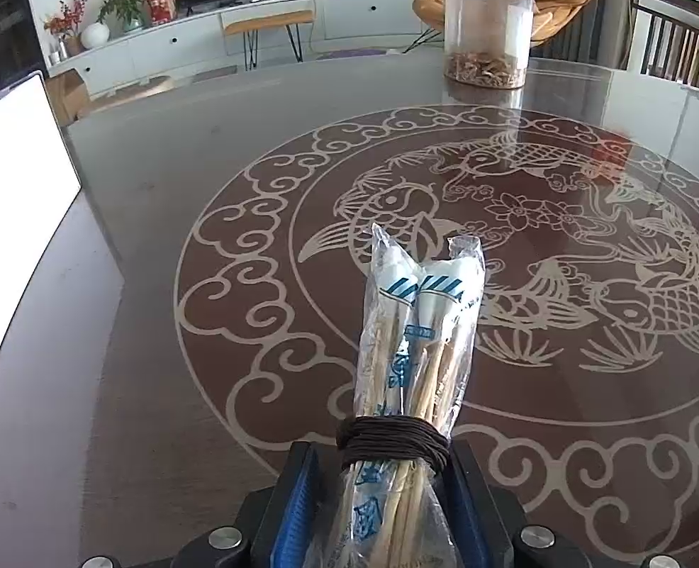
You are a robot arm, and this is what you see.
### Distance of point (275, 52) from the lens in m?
about 2.365 metres

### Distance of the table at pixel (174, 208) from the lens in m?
about 0.237 metres

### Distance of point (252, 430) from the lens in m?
about 0.132 metres

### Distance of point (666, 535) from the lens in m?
about 0.091 metres

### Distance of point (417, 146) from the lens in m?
about 0.270 metres

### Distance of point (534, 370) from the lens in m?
about 0.141 metres

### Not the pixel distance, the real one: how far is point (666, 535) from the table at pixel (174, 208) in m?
about 0.274 metres

